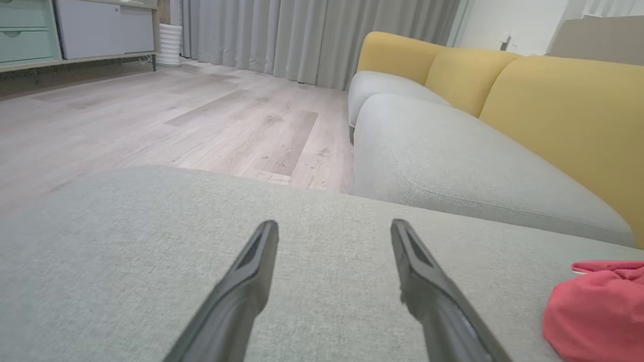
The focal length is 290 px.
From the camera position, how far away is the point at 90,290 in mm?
189

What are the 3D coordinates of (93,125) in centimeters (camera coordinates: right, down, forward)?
(-104.8, -25.5, 135.4)

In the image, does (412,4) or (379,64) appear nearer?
(379,64)

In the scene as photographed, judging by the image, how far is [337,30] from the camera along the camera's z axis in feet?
11.045

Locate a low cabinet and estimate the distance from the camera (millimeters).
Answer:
(42,27), 1548 millimeters

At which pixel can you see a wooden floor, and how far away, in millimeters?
(131, 116), 1529 millimeters

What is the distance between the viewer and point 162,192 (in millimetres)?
318

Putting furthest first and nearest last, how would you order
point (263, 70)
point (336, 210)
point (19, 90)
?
point (263, 70) > point (19, 90) > point (336, 210)

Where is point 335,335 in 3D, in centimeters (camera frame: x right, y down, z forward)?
(0.9, 10.1, 18.0)

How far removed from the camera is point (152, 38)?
2.478 meters

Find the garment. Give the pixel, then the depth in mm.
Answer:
[633, 323], 152 mm

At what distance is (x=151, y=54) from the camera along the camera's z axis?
2492 millimetres

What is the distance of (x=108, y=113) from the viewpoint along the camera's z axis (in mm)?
1526

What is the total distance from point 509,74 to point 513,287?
142.8 centimetres

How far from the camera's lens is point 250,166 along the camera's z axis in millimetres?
1269

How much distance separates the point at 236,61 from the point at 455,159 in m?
3.473

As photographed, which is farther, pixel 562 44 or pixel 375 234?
pixel 562 44

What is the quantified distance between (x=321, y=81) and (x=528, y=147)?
9.373 ft

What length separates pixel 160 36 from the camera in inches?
105.08

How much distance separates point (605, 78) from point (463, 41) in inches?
91.46
